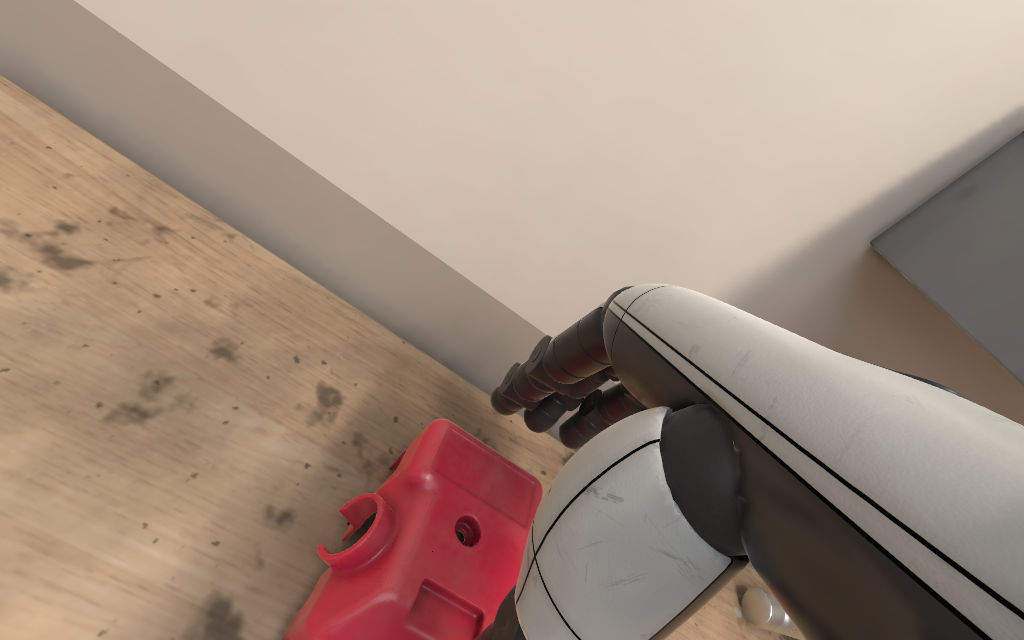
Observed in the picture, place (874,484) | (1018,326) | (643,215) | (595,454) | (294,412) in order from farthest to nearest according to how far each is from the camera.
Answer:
(643,215) > (294,412) > (1018,326) > (595,454) > (874,484)

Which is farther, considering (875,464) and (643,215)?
(643,215)

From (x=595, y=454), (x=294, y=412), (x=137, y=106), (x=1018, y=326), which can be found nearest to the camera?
(x=595, y=454)

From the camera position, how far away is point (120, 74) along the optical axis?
1.086 ft

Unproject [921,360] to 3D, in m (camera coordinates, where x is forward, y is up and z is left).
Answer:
(0.334, -0.029, -0.297)

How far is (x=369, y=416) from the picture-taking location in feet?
1.048

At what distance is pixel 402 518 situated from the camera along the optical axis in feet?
0.728

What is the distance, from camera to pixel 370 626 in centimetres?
18.9

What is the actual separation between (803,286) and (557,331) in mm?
179

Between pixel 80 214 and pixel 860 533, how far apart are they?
0.405m

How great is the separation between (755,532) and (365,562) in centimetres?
17.8

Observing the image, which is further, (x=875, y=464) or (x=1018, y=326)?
(x=1018, y=326)

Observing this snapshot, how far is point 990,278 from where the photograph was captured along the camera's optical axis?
0.715 feet

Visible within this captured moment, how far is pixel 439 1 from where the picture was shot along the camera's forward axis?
269 mm

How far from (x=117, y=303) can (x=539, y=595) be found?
0.296 meters

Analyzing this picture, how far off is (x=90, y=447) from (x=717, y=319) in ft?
0.920

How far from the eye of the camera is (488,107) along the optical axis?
0.296 meters

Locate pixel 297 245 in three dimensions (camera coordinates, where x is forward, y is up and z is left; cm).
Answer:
(38.4, 6.2, 17.9)

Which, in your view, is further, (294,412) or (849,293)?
(849,293)

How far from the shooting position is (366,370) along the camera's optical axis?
1.125 feet

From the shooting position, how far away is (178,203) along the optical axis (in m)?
0.340

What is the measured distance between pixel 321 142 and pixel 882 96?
0.349 meters

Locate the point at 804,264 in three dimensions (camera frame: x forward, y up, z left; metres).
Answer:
(0.312, 0.038, -0.198)
